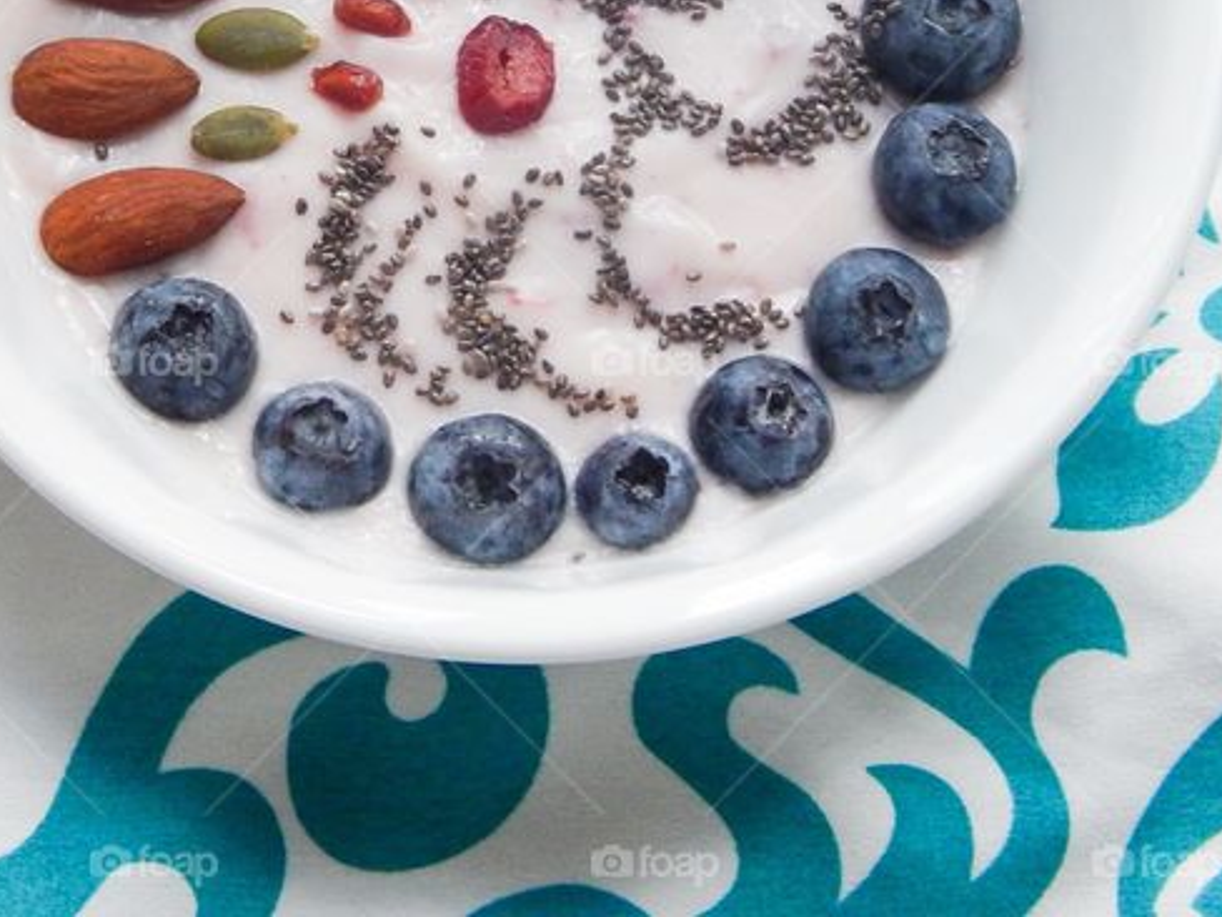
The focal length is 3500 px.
**Question:** the depth at the smoothie bowl located at [532, 33]?
**Answer:** 382 millimetres

**Question:** How far away does the almond located at [133, 219] sit from the point where this was shot?
**Answer:** 378 millimetres

**Question:** Could you estimate how far the spot at pixel [196, 83] is from the camera?
**Answer:** 384 millimetres

**Question:** Guess how far the blueberry located at [940, 21] is from the lens.
**Answer:** 373 millimetres

**Question:** Quick one: depth of the spot at pixel [174, 108]?
**Answer:** 384 millimetres

**Question:** Find the distance between the spot at pixel [532, 174] and the camera.
**Answer:** 379 millimetres

**Question:** What's the z-distance of the spot at pixel [38, 119] from the camera?
**Answer:** 385 millimetres

**Question:** Please estimate how far the almond located at [133, 219] lies from the smoothie bowl located at [532, 33].
**Answer:** 48 millimetres

